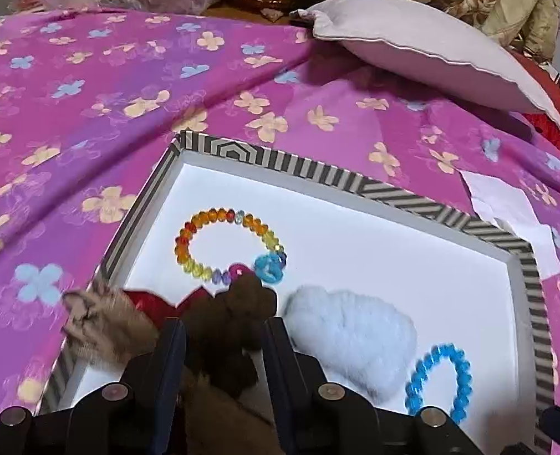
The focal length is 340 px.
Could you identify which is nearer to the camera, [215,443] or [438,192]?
[215,443]

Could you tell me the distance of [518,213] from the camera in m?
0.336

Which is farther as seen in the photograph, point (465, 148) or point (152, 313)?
point (465, 148)

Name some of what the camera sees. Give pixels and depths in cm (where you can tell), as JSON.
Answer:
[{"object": "brown fuzzy scrunchie", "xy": [237, 312], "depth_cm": 17.9}, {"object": "amber bead bracelet", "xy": [225, 245]}]

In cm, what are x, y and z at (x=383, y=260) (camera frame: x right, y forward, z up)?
(8.1, 25.6, -2.4)

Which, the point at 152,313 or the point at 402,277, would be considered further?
the point at 402,277

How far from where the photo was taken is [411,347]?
0.588 ft

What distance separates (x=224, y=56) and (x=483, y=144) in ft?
1.194

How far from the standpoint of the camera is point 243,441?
0.455 feet

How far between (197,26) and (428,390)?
54.9cm

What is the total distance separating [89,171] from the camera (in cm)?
23.6

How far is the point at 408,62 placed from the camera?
1.195 feet

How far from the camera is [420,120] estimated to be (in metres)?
0.402

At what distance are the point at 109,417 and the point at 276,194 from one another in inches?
8.79

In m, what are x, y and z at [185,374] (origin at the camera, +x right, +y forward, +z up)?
(-0.042, 0.141, -0.067)

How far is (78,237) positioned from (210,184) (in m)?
0.111

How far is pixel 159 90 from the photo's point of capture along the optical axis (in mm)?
329

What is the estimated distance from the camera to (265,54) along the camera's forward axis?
410 millimetres
